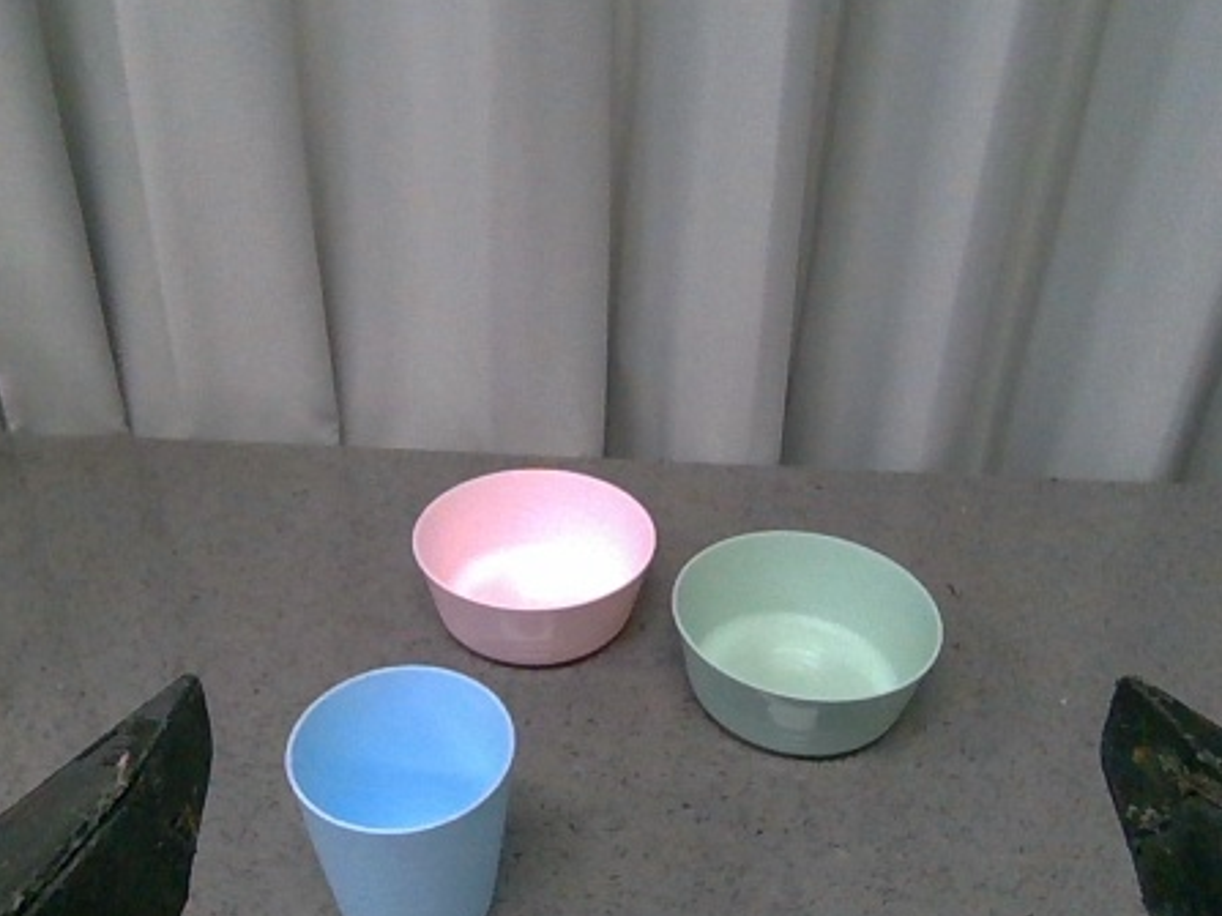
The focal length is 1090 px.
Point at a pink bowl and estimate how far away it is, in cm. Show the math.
Pixel: (534, 556)
Edge pixels: (419, 566), (646, 566)
Apparent size = 646 - 419 = 227 px
Physical size: about 11.2 cm
Depth = focal length * physical size / apparent size = 1090 * 11.2 / 227 = 53.8 cm
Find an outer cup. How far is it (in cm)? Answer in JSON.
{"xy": [400, 756], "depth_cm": 41.0}
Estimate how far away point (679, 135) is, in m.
0.61
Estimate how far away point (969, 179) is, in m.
0.60
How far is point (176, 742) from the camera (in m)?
0.09
